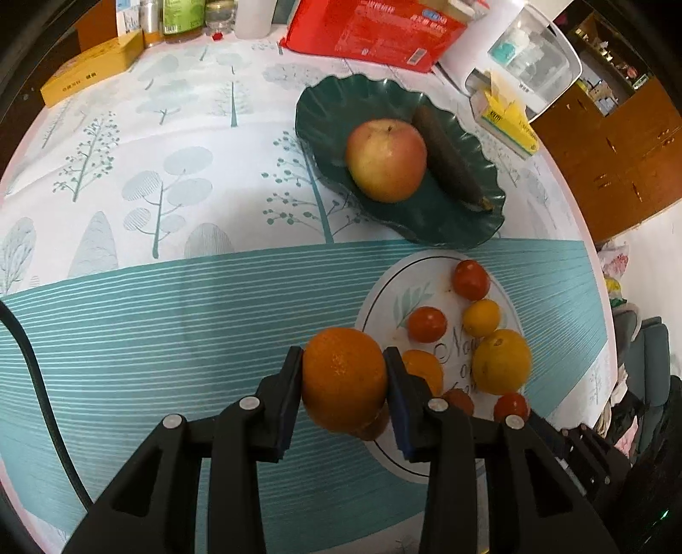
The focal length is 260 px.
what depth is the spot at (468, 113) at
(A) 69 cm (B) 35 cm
B
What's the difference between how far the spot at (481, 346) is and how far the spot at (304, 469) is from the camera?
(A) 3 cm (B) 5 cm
B
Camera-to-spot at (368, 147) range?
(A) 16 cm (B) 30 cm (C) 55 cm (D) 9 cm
A
